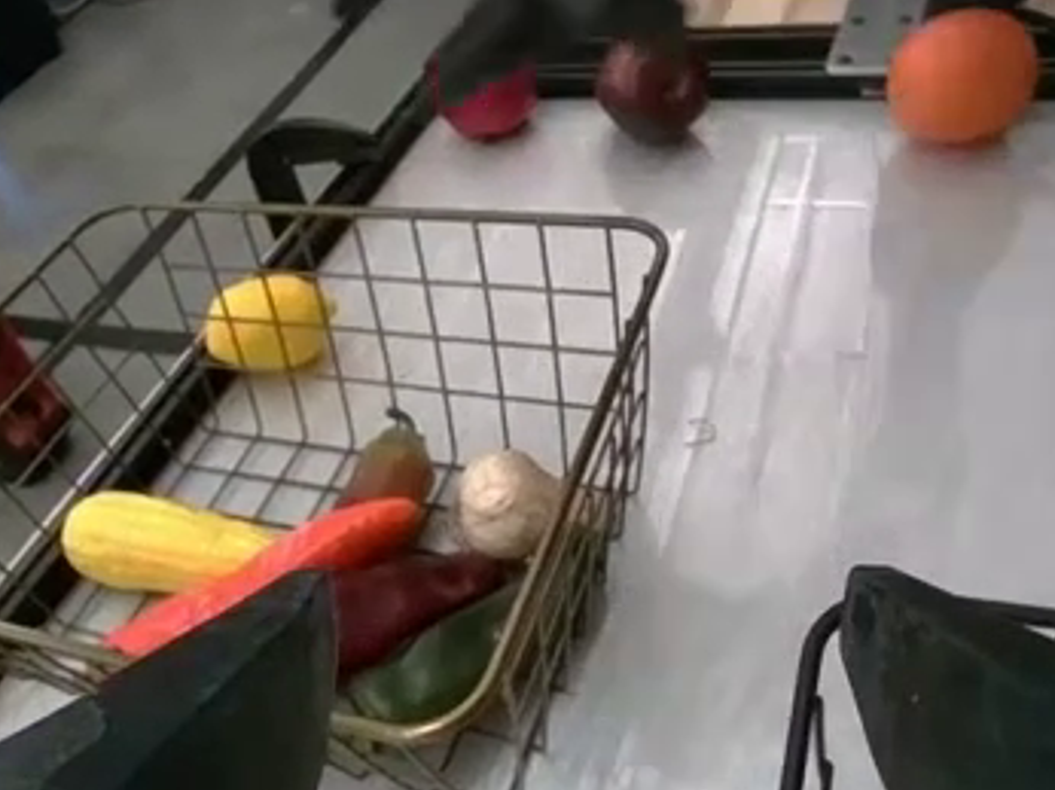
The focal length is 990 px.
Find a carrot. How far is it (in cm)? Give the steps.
Location: (343, 541)
Edge pixels: (108, 635), (419, 509)
Size in pixels = √((419 - 108)² + (635 - 509)²) = 336 px
True size ≈ 13.4 cm
Distance from the camera = focal length · true size / size in pixels = 990 · 13.4 / 336 = 39.5 cm
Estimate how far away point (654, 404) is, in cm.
48.3
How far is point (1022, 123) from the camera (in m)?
0.586
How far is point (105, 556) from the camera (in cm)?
43.0
